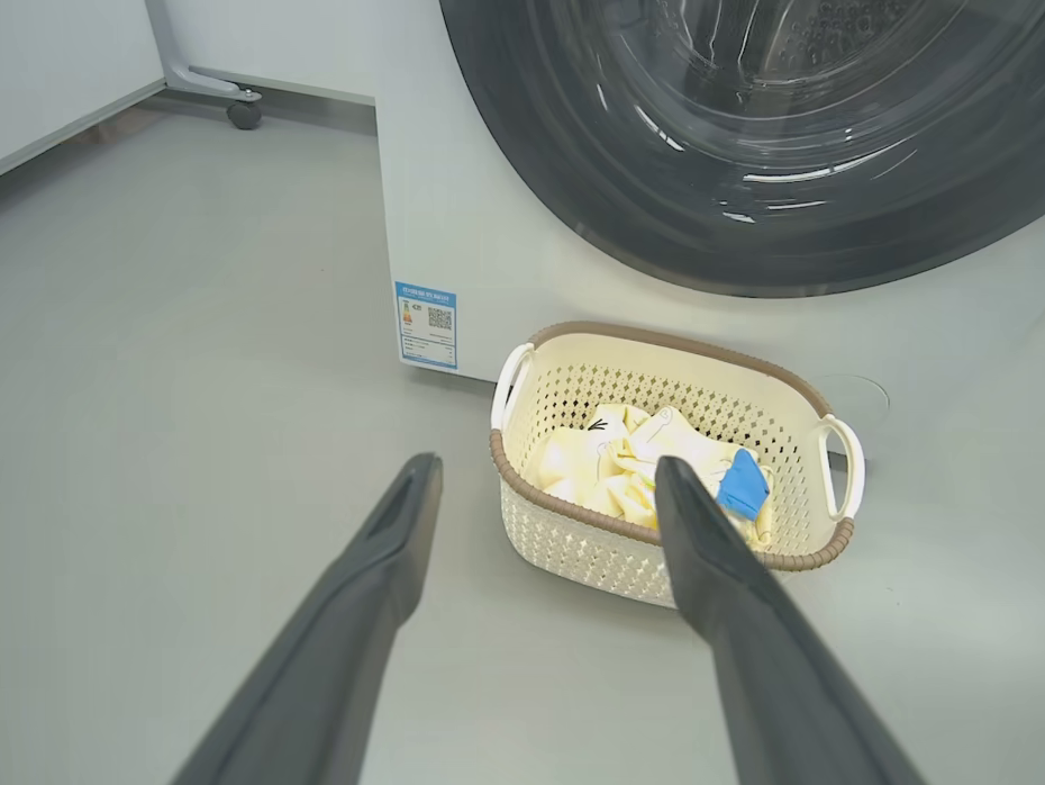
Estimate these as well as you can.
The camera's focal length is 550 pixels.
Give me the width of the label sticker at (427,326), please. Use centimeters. 6.8
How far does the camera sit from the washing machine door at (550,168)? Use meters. 0.423
